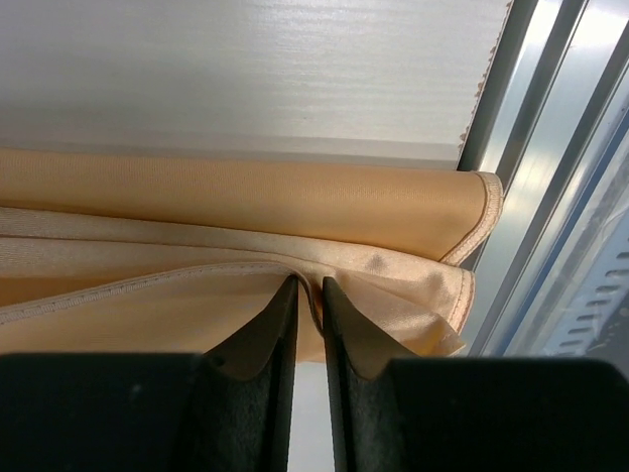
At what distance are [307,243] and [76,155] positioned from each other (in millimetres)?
80

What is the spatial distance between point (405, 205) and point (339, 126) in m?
0.04

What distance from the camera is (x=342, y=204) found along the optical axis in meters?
0.14

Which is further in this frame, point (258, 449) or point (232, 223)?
point (232, 223)

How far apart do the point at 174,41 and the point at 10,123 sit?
0.05 metres

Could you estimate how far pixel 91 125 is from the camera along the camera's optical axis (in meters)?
0.12

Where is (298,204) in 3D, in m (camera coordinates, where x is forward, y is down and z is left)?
(0.138, -0.011, 0.005)

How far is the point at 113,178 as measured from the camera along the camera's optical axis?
0.12m

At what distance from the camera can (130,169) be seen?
123 millimetres

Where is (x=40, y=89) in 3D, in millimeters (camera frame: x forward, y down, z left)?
(111, -41, 77)

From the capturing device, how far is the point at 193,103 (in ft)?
0.40

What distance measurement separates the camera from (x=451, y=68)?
0.439ft

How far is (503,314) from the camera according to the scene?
0.700 feet

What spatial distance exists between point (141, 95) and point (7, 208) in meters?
0.06

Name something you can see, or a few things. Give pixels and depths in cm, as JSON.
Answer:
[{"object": "napkin", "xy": [246, 201], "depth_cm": 13.4}]

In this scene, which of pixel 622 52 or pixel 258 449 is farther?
pixel 622 52

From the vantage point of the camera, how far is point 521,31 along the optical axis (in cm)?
13.2

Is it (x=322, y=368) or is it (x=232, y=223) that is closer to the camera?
(x=232, y=223)
